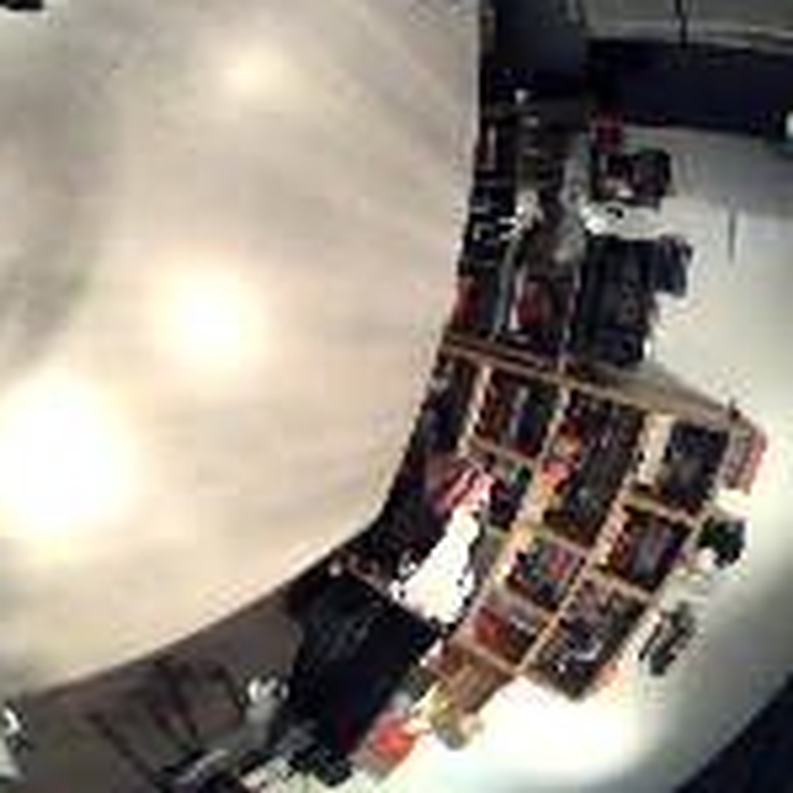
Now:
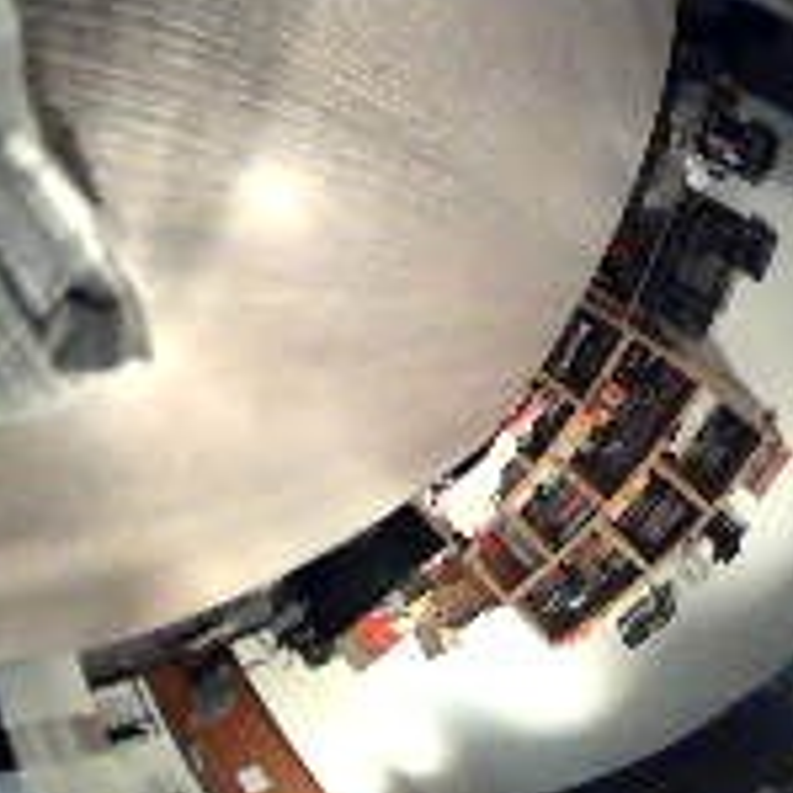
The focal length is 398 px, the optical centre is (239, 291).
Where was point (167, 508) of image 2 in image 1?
[0, 538]
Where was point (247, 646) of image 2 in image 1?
[255, 776]
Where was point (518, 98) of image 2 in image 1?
[203, 239]
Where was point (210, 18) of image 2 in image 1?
out of view
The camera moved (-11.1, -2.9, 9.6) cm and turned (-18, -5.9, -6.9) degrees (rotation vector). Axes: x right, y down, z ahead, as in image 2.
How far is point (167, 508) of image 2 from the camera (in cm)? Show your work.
Same point in image 1: (0, 538)
Lens distortion: too large to triangulate
Estimated depth ≈ 16.2 cm
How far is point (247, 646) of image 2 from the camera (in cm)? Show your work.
Same point in image 1: (255, 776)
Lens distortion: too large to triangulate
Estimated depth ≈ 256.6 cm
